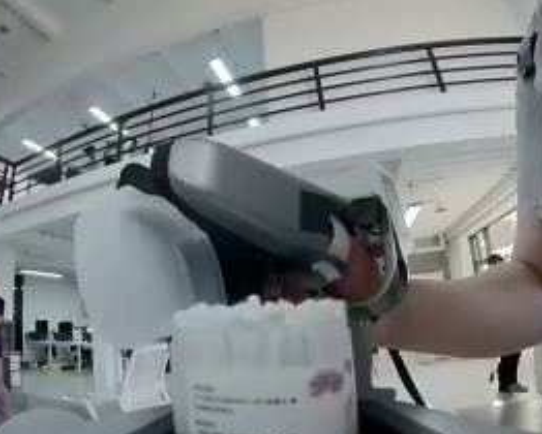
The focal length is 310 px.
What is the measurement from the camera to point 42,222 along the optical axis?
371.2 cm

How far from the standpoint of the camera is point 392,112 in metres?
2.764

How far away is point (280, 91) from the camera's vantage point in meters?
3.453

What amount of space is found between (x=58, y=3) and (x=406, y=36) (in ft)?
17.647

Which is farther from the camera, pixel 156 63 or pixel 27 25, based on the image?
pixel 156 63

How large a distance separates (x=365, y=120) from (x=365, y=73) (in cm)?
86.6

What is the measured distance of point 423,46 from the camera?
118.91 inches

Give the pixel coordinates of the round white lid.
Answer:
(125, 271)

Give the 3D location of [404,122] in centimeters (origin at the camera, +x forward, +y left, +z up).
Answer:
(275.7, -122.8, 89.2)

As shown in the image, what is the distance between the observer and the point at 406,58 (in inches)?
125.15

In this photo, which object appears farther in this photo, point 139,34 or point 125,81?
point 125,81

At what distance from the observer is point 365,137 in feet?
9.227

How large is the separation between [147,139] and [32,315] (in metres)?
6.114

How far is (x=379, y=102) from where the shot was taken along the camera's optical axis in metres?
2.823

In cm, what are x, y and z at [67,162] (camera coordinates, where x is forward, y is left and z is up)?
(420.7, 301.3, 86.9)

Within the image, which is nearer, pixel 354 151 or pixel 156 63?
pixel 354 151

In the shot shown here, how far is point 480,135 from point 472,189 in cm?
206.3

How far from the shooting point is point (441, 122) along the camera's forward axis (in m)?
2.678
